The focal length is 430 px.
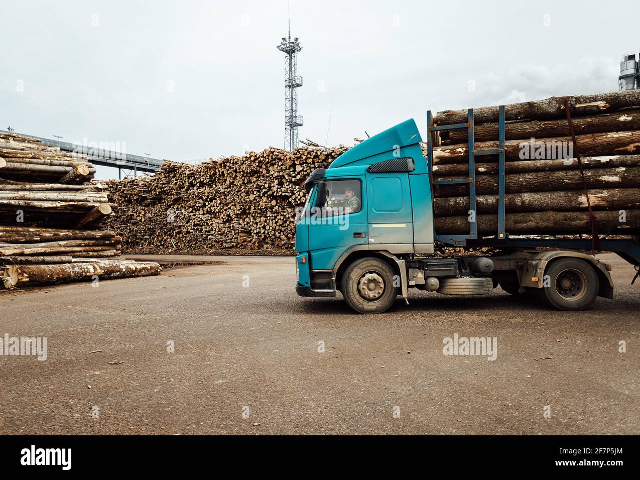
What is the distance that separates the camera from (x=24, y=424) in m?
3.06

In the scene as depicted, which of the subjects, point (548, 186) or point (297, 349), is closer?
point (297, 349)

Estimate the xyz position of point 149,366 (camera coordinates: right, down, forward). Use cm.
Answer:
(-173, 129, 436)

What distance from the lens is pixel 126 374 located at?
13.5 ft

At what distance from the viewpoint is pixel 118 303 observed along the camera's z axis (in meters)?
8.14

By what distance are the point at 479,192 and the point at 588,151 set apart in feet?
6.02

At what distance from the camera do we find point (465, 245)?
24.2 ft

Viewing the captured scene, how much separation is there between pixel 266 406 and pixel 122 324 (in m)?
3.87

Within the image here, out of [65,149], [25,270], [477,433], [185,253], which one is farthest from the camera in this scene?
[65,149]

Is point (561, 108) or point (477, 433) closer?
point (477, 433)

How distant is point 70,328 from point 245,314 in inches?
98.1

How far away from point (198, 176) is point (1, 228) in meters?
11.1

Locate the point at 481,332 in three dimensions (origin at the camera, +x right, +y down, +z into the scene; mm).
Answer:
(2121, 1215, 5620)

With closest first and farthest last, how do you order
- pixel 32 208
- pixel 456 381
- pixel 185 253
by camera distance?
pixel 456 381 < pixel 32 208 < pixel 185 253

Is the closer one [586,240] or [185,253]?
[586,240]

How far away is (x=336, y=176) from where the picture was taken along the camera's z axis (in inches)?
285

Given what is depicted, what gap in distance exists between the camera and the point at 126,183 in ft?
87.6

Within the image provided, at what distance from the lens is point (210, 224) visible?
21.8 meters

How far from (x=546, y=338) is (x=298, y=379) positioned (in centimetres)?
328

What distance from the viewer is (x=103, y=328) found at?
19.8ft

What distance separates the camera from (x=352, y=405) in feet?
11.0

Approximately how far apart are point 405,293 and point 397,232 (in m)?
1.02
